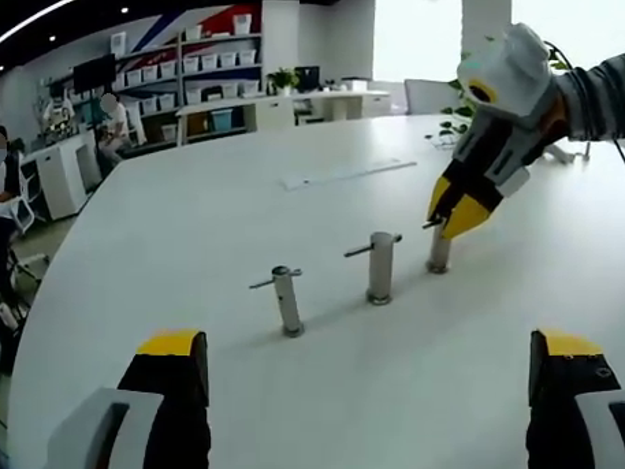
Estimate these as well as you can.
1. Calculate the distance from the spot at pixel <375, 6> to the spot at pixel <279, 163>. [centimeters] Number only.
460.7
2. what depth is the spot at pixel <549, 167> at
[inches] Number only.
23.0
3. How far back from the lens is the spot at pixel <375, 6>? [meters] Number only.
3.502
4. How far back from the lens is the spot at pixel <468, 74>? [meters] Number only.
0.177
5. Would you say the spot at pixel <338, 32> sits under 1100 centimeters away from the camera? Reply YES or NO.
YES
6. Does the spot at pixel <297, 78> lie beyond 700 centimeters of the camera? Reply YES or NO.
NO
